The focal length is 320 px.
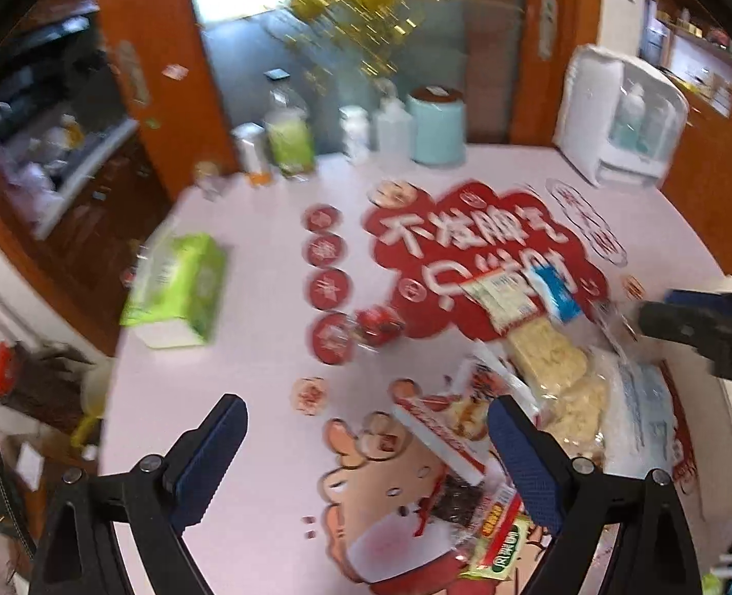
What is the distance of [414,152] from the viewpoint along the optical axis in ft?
1.710

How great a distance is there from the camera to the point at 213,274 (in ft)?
1.193

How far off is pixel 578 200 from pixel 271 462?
2.060 feet

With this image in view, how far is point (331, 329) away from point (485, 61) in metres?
0.603

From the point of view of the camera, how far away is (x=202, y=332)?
325mm

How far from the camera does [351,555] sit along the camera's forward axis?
202 mm

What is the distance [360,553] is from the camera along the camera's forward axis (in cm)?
20.3

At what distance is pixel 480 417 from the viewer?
0.216m

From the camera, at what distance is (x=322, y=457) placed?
0.847 feet

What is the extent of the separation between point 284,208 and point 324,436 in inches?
13.88

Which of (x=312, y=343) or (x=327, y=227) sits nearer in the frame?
(x=312, y=343)

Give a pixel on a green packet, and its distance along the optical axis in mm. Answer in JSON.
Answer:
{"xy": [501, 554], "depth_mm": 177}

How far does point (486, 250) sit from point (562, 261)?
0.119 metres

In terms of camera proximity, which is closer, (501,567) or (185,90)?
(501,567)

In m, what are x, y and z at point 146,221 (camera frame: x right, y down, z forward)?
(-1.147, -0.413, 1.331)

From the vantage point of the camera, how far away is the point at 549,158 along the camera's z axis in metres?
0.565

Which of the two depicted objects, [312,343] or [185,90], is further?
[185,90]

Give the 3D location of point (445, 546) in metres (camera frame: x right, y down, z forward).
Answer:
(0.069, 0.211, 0.201)
